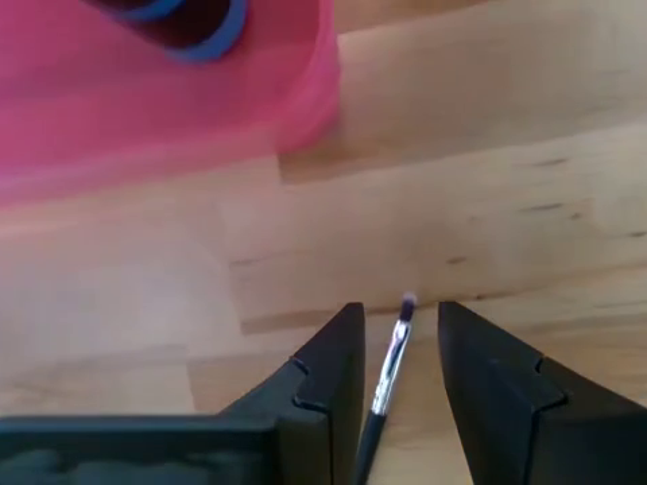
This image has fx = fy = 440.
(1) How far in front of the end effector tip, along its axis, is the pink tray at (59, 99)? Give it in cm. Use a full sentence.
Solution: Along the gripper's pointing direction, the pink tray at (59, 99) lies ahead of the fingertips by 6.0 cm.
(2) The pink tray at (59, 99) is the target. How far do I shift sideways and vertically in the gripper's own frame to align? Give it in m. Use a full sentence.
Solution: To center the pink tray at (59, 99) on the tool axis, the gripper moves 0.116 m left and 0.049 m up.
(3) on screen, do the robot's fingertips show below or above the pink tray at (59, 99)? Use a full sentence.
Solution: In the 2D image, the robot's fingertips are below the pink tray at (59, 99).
